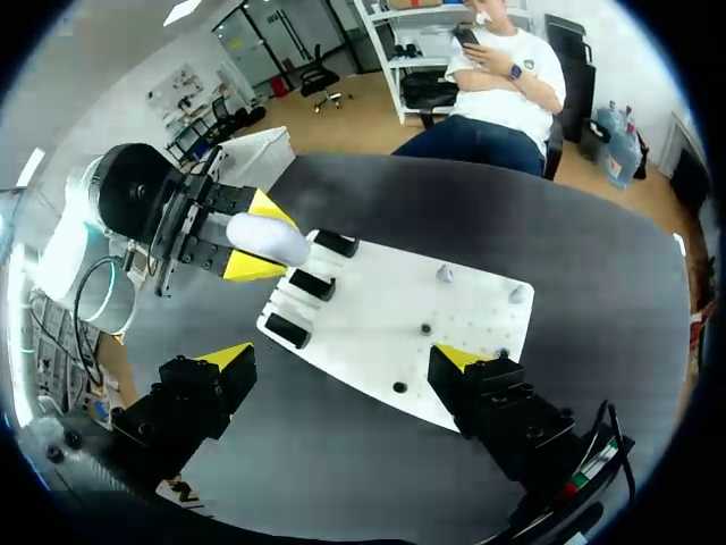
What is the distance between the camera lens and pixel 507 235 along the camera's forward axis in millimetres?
239

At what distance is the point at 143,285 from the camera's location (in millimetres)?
522

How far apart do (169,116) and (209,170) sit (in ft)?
13.721

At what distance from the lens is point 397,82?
4.994 ft

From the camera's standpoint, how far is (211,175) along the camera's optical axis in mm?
170

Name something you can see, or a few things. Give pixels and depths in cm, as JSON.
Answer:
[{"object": "board", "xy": [373, 329], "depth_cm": 24.0}]

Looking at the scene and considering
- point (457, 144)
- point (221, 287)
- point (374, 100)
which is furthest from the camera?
point (374, 100)

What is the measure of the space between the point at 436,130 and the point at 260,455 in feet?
3.160

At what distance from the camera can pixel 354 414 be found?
20.6 cm

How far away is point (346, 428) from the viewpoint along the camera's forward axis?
20.0 centimetres

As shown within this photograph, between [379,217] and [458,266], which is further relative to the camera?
[379,217]

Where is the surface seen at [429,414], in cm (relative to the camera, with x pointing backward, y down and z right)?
(-17.8, 13.6, 7.2)

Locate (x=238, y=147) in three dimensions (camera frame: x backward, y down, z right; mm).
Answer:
(-563, -329, -310)

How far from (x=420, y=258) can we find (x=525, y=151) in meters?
0.661

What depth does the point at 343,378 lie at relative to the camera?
0.739ft

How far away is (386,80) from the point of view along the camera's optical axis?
250.1cm

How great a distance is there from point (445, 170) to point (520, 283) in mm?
204

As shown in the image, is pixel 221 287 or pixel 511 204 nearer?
pixel 511 204
